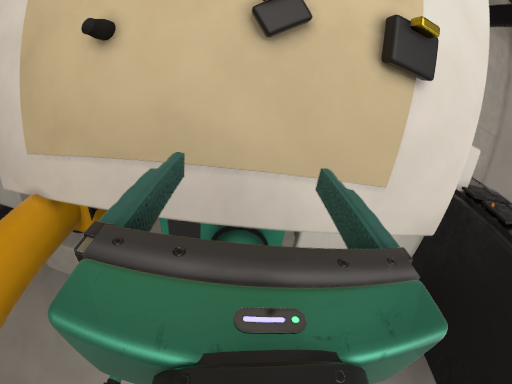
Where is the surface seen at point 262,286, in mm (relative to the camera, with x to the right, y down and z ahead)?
(2, 29, 64)

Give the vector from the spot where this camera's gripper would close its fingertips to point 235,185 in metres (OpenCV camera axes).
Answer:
(-0.045, 0.004, 0.315)

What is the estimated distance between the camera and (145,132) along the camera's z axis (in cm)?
44.6

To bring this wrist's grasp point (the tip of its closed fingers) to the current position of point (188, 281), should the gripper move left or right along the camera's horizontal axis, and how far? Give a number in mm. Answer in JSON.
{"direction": "left", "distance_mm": 16}

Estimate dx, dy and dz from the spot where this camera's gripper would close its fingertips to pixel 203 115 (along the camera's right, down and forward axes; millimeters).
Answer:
(-106, -140, 229)

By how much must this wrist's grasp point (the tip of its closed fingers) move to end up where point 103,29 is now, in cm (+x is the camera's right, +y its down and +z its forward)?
(-30.9, -31.3, 8.5)

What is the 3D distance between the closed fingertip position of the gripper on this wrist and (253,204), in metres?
0.344

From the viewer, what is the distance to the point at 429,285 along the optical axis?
709 millimetres

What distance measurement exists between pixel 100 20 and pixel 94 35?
3.4 cm

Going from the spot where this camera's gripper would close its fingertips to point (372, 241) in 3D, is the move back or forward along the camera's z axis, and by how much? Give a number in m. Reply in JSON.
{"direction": "back", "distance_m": 0.097}

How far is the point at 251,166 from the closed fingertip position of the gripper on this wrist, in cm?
28.8

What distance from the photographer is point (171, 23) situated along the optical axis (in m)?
0.340

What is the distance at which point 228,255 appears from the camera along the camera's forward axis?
7.3 cm

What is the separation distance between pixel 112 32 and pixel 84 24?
81 mm

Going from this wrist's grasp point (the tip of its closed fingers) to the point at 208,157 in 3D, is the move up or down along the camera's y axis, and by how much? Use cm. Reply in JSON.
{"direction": "up", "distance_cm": 5.7}

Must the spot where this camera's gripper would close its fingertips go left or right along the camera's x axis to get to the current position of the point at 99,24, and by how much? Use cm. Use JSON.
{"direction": "left", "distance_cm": 30.9}

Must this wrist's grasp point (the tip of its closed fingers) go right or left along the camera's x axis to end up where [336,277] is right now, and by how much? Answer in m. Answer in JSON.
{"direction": "right", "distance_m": 0.031}

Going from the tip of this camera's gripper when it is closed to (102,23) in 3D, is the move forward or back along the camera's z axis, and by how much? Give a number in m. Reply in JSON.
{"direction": "forward", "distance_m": 0.074}

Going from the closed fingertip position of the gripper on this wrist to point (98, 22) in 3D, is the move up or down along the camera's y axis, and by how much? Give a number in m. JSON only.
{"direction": "up", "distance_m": 0.318}

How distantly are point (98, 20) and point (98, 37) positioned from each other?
0.041 m
